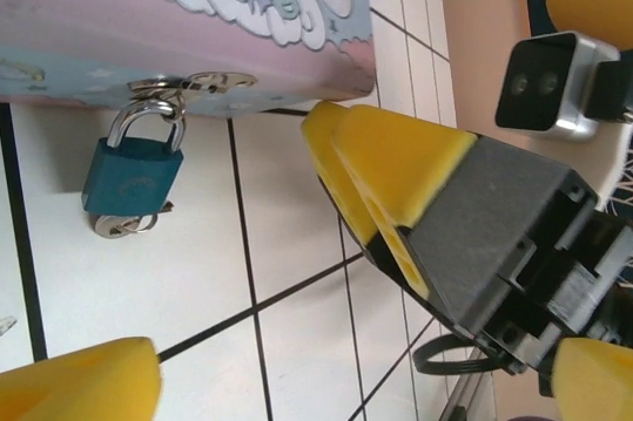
Query: What's the move from fingertips to the padlock at (134,170), per gripper axis?
Result: 6.8 cm to the left, 1.5 cm up and 6.1 cm forward from the fingertips.
